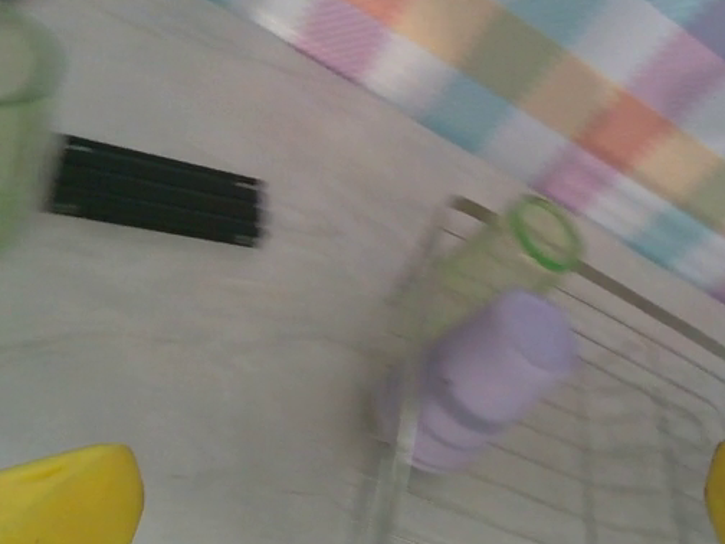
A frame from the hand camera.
Q1. As seen from the camera, a string stretched from the gripper to the translucent green plastic tumbler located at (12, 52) would run in which direction, left or right?
A1. Left

Q2. Is a left pan the correct fix for the translucent green plastic tumbler being off-centre?
A2. Yes

